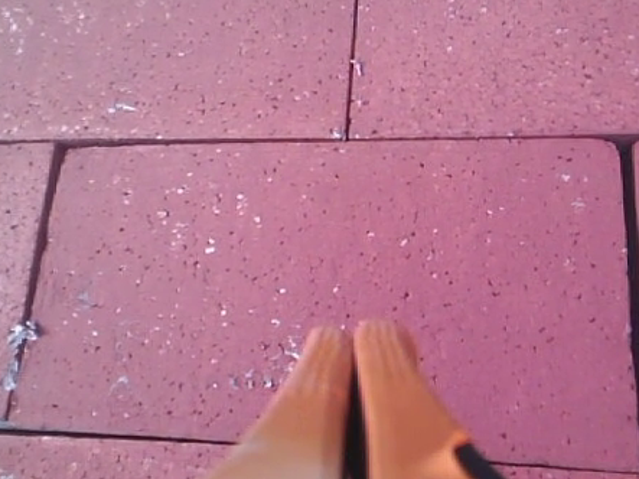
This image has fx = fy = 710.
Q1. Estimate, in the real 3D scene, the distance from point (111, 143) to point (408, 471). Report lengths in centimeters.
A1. 27

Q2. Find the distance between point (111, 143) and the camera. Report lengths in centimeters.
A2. 32

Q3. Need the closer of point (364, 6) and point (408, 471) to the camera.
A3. point (408, 471)

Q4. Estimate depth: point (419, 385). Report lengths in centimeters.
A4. 10

